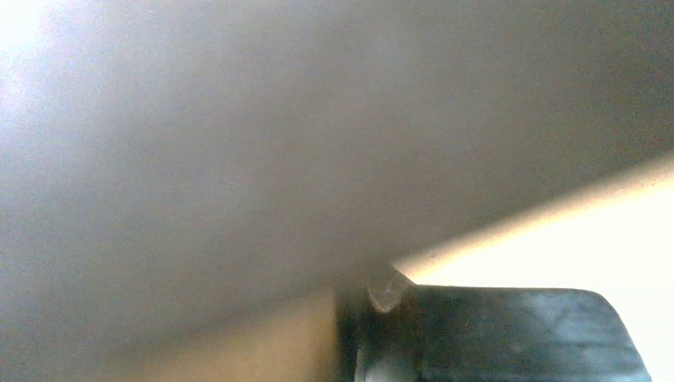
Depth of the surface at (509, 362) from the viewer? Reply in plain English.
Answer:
Roughly 1.2 inches.
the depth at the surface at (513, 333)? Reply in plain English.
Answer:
The camera is 1.2 inches from the surface at (513, 333).
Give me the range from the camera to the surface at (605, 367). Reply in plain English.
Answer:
Close to 1.2 inches.
